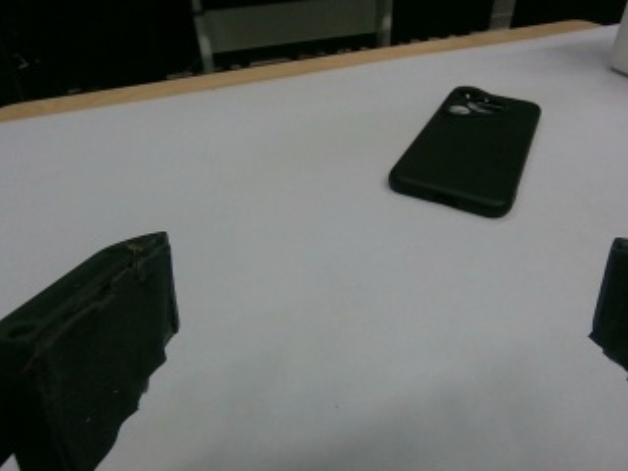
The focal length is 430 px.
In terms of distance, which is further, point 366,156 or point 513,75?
point 513,75

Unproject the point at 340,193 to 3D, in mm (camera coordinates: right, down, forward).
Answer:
(17, -27, 270)

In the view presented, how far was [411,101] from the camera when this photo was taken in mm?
374

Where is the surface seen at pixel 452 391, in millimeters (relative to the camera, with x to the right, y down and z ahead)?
(55, 61, 164)

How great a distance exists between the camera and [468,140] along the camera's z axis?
11.62 inches

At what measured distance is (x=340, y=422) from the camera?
6.19 inches

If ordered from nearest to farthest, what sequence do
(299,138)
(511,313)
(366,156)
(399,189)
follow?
(511,313) < (399,189) < (366,156) < (299,138)

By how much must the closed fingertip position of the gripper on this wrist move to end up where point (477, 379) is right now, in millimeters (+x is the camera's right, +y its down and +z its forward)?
(48, 51, 54)

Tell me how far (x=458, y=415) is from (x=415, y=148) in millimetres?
184

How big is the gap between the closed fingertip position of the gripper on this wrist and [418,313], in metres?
0.092

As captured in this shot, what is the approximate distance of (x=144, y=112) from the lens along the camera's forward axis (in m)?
0.372

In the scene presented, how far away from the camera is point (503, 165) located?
26.9 centimetres

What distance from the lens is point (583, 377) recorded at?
16.4 cm

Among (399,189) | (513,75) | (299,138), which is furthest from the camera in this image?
(513,75)

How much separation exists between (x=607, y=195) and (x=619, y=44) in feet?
0.817

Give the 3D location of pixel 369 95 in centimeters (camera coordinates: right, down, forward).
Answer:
(5.2, -12.8, 38.7)

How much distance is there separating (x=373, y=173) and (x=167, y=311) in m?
0.218

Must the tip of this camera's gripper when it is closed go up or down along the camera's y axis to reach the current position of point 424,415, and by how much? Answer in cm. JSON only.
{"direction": "down", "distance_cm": 6.0}

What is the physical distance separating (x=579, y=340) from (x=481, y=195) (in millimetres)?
99

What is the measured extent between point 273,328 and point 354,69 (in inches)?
13.01

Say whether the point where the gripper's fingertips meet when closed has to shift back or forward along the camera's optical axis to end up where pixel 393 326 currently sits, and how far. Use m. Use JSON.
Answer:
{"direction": "forward", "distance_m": 0.077}

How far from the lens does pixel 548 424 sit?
5.94 inches

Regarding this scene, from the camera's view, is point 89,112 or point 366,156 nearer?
point 366,156

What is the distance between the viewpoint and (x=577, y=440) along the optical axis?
5.75 inches

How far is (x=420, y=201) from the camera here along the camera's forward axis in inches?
10.24

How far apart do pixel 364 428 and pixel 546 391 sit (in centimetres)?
7.4

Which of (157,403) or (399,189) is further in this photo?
(399,189)
